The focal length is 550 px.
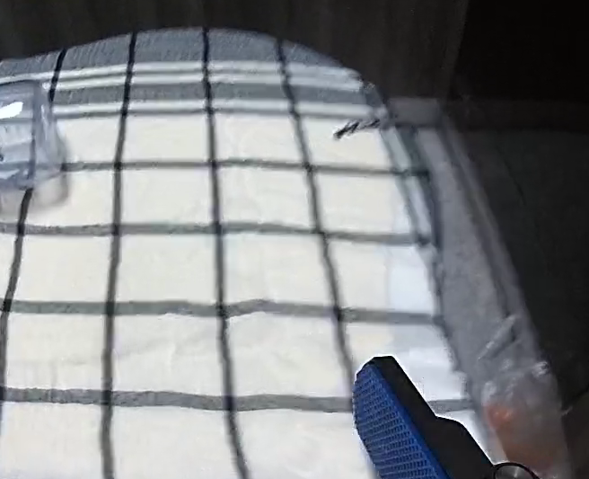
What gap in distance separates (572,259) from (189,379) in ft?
1.799

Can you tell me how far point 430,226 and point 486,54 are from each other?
60.9cm

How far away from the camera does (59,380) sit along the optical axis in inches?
9.90

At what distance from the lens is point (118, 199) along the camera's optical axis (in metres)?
0.328

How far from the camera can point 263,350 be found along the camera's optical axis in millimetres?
271

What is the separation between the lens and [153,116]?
1.235ft

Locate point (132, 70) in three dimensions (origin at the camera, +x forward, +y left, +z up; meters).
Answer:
(0.411, 0.125, 0.135)

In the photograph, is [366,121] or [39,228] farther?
[366,121]

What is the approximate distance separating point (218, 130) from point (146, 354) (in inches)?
6.68

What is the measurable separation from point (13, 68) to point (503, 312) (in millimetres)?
691

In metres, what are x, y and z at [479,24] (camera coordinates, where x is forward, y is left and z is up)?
(0.812, -0.312, 0.334)

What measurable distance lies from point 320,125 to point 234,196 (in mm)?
88

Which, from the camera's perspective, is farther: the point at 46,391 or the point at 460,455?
the point at 46,391

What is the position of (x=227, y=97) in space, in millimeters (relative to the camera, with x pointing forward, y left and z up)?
(393, 47, 103)

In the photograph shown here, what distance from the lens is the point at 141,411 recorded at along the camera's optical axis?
0.246 metres

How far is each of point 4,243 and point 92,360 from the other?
10.3cm

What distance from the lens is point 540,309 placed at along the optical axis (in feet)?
2.335

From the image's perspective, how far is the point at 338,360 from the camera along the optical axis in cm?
27.0

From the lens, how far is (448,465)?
0.276 feet

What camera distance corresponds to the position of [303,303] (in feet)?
0.953

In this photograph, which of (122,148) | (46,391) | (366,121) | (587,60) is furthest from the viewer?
(587,60)

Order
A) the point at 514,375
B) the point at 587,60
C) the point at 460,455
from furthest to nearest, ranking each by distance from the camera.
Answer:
the point at 514,375 > the point at 587,60 > the point at 460,455

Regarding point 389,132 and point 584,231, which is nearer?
point 389,132
